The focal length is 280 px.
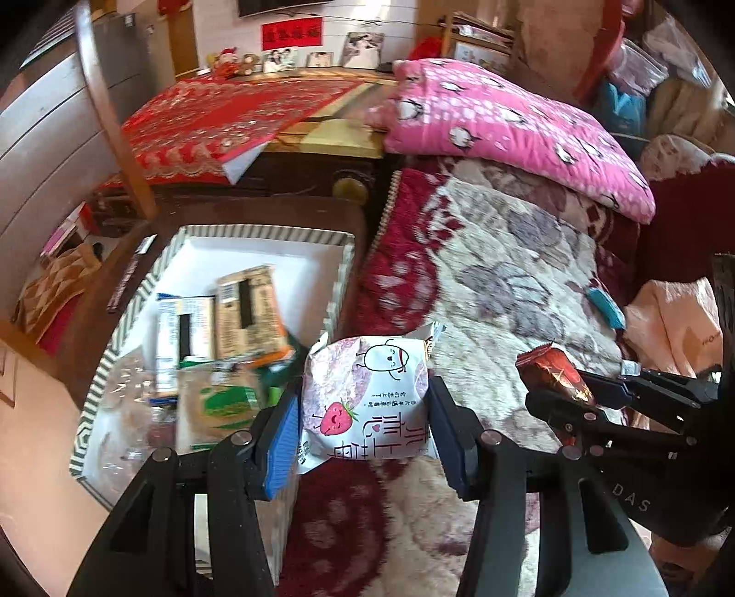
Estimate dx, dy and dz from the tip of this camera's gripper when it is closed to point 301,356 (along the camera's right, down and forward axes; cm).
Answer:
(-5.5, 0.5, 10.0)

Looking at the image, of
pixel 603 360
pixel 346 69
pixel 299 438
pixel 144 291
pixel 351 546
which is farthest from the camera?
pixel 346 69

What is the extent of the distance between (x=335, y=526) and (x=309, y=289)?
0.224 metres

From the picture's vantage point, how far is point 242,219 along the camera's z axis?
1.157 feet

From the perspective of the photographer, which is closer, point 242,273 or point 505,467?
point 505,467

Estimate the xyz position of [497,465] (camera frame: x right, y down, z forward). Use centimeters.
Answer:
(3.4, 4.1, 6.0)

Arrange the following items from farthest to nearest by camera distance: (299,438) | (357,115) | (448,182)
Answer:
(357,115) > (448,182) > (299,438)

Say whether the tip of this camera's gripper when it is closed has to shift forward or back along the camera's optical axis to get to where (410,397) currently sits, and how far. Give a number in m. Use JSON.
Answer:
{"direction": "back", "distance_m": 0.024}

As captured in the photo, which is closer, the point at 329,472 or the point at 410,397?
the point at 410,397

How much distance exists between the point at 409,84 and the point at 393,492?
640mm

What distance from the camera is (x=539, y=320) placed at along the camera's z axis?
271 mm

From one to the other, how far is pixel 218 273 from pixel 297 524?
0.895 feet

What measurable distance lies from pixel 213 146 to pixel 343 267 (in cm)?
53.2

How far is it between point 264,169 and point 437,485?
0.654 meters

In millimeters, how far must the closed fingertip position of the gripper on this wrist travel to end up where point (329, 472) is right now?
133

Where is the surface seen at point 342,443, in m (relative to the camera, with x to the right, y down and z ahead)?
(-0.009, 0.051, 0.099)

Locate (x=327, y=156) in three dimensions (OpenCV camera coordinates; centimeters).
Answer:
(-7.9, -30.9, 50.8)

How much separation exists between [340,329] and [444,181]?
0.290 metres

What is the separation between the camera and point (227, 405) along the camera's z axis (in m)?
0.159

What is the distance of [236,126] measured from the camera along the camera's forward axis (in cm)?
55.4

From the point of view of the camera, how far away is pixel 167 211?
37.7 cm

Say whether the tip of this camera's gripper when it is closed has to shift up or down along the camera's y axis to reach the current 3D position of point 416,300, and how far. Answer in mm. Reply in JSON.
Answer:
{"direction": "up", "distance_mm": 44}

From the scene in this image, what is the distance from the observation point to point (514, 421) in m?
0.221

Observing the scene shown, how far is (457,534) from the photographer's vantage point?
16.7cm

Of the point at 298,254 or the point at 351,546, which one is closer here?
the point at 351,546

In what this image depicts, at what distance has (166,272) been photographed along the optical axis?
277 mm

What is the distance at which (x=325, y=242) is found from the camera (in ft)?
0.952
